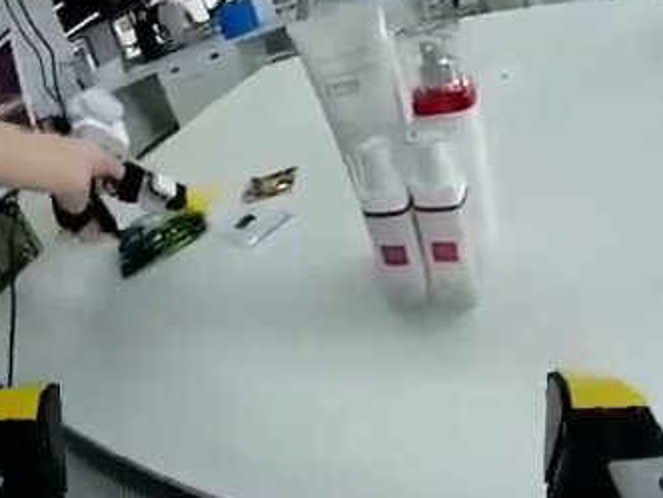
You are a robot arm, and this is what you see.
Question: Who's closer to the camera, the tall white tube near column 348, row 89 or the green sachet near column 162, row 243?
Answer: It looks like the tall white tube is nearer.

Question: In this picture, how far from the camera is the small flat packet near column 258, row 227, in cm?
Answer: Somewhere near 43.5cm.

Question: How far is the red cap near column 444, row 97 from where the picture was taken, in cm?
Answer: Around 22.0cm.

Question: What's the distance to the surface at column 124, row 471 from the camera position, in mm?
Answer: Roughly 257mm from the viewpoint.

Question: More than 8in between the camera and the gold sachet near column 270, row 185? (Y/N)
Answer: Y

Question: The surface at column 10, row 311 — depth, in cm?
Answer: 46.1cm or so.

